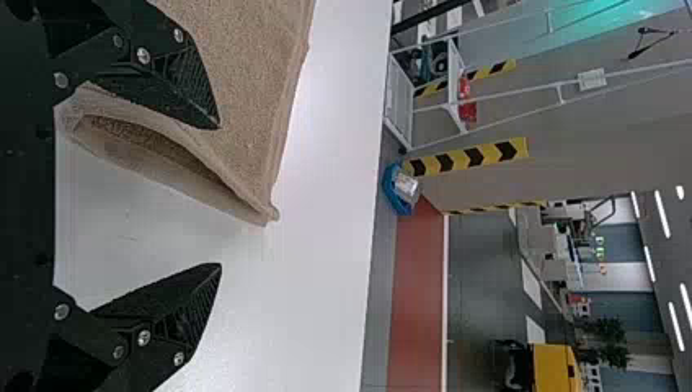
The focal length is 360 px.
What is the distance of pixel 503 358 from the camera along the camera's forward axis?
164.35 inches

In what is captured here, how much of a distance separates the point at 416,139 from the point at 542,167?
80.4cm

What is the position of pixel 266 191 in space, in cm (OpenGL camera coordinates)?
(-7.0, 0.2, -29.3)

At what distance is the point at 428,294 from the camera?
2572 mm

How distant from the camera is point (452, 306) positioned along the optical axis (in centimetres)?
298.0

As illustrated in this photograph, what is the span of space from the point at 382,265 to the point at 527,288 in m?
5.499

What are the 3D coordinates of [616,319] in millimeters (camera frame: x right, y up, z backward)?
(8723, -4113, -11563)

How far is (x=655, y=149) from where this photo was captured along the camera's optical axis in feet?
6.124

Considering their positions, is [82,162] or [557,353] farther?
[557,353]

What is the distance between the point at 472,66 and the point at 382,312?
1770 millimetres

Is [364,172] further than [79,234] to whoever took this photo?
Yes

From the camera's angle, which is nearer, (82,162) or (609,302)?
(82,162)

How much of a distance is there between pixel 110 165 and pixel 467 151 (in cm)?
218.5

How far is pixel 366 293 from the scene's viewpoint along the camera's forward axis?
0.411 meters

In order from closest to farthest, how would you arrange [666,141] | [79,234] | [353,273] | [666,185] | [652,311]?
[79,234] < [353,273] < [666,141] < [666,185] < [652,311]

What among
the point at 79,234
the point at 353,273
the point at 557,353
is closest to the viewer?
the point at 79,234

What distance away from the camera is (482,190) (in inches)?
98.84

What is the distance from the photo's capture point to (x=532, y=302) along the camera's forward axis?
6666 mm

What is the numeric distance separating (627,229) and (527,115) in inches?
514.46

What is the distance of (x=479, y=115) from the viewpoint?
2.265 m

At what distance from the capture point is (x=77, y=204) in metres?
0.194

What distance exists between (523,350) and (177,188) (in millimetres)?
4609

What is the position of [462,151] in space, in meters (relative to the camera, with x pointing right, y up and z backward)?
(0.697, 0.272, -2.217)
